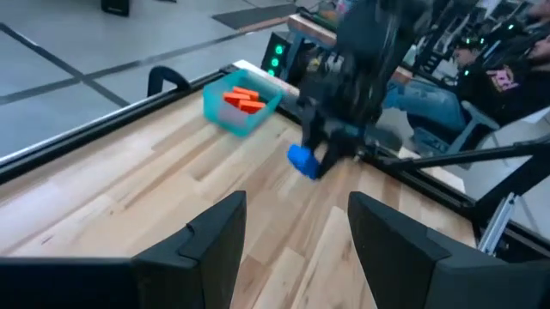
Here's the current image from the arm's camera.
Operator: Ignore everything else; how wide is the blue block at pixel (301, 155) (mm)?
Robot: 30 mm
